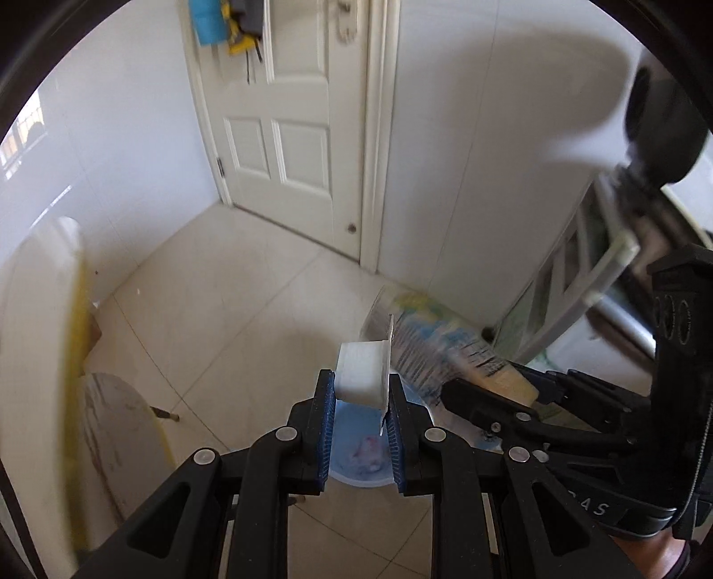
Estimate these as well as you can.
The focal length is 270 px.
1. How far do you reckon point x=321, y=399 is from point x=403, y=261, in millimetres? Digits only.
852
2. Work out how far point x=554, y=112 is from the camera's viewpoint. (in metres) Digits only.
0.326
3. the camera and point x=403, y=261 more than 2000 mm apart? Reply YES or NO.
NO
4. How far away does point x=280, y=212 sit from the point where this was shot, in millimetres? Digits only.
1080
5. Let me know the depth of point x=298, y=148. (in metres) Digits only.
0.769
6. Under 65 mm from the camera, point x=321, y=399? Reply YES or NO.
NO
